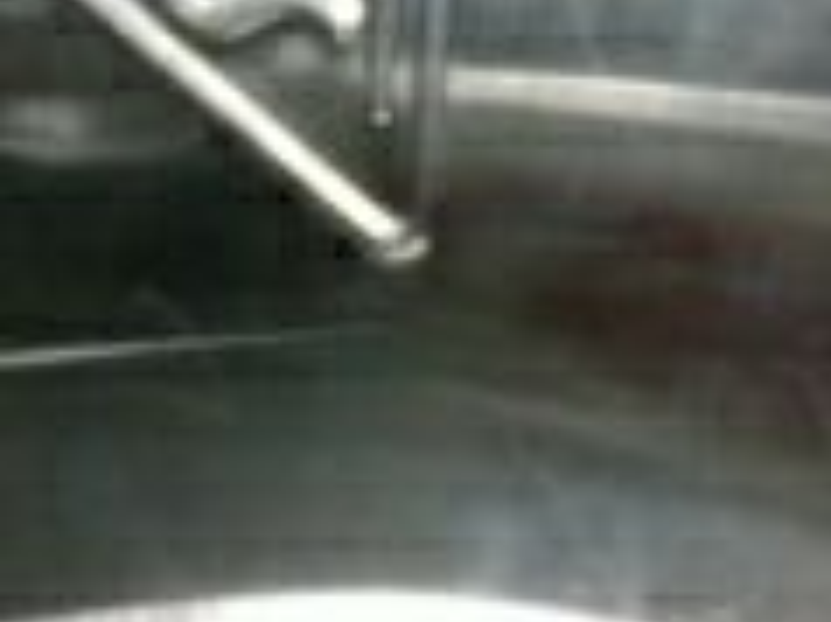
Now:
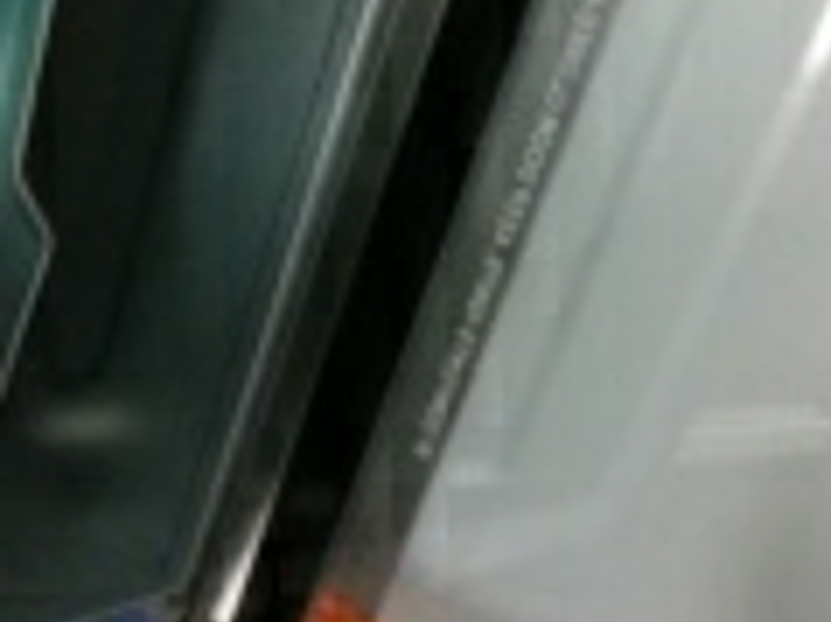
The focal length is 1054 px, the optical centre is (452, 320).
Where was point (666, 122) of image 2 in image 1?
out of view
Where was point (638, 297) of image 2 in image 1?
out of view
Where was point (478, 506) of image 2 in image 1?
out of view
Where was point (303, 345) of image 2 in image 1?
out of view
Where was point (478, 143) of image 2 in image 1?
out of view
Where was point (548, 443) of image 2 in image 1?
out of view
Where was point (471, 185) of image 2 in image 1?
out of view
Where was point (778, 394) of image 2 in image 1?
out of view
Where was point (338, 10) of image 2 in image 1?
out of view
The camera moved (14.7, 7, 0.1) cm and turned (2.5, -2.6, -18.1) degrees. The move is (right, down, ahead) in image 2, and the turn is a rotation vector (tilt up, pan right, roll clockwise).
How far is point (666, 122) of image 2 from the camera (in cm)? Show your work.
Same point in image 1: out of view, so can't triangulate
Estimated depth ≈ 20.5 cm
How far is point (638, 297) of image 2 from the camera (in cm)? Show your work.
Same point in image 1: out of view, so can't triangulate
Estimated depth ≈ 21.0 cm
